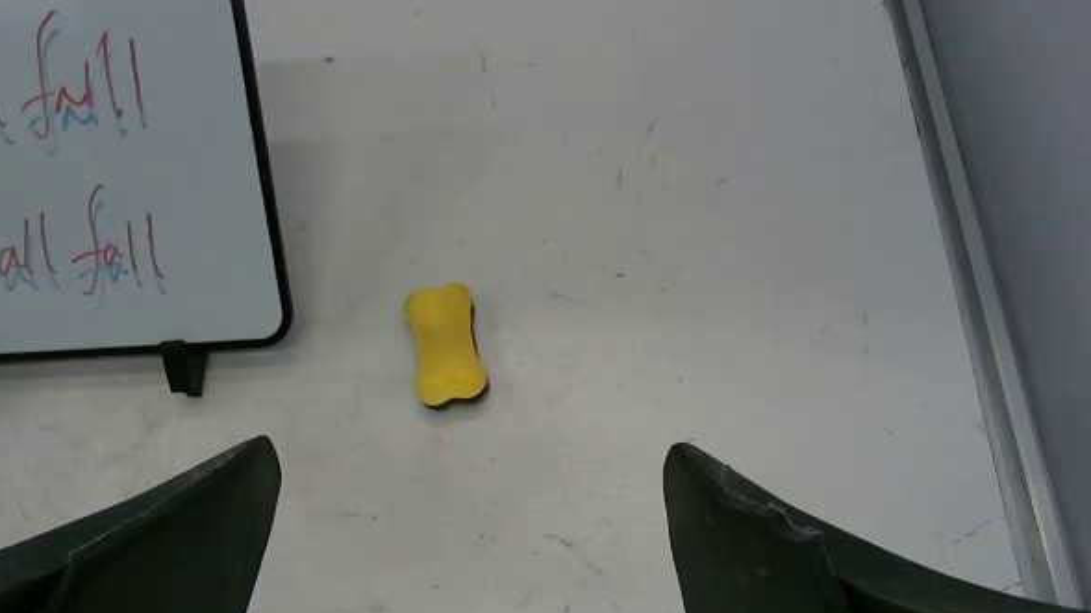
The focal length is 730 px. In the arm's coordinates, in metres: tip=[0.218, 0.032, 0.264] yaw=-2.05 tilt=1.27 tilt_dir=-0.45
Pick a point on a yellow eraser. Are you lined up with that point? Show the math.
Yellow eraser: pixel (451, 373)
Going straight down, the gripper lands at: (538, 586)
Gap right in the picture ≈ -0.046 m
Gap up in the picture ≈ 0.114 m
Picture right, in the arm's axes = (cos(yaw), sin(yaw)) = (cos(-2.05), sin(-2.05)) = (-0.461, -0.887)
Picture up, in the arm's axes = (-sin(yaw), cos(yaw)) = (0.887, -0.461)
Move = gap right × picture right + gap up × picture up = -0.046 × (-0.461, -0.887) + 0.114 × (0.887, -0.461) = (0.122, -0.012) m
New position = tip + move = (0.218, 0.032) + (0.122, -0.012) = (0.340, 0.020) m
Length of the move = √(0.122² + (-0.012)²) = 0.123 m
Lined up (within 0.02 m)? 0.123 ≥ 0.02, so no
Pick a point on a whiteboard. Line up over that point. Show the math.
Whiteboard: pixel (93, 202)
Going straight down, the gripper lands at: (538, 586)
Gap right in the picture ≈ -0.237 m
Gap up in the picture ≈ 0.197 m
Picture right, in the arm's axes = (cos(yaw), sin(yaw)) = (cos(-2.05), sin(-2.05)) = (-0.461, -0.887)
Picture up, in the arm's axes = (-sin(yaw), cos(yaw)) = (0.887, -0.461)
Move = gap right × picture right + gap up × picture up = -0.237 × (-0.461, -0.887) + 0.197 × (0.887, -0.461) = (0.284, 0.119) m
New position = tip + move = (0.218, 0.032) + (0.284, 0.119) = (0.502, 0.151) m
Length of the move = √(0.284² + 0.119²) = 0.308 m
Lined up before the move (within 0.02 m)? 0.308 ≥ 0.02, so no
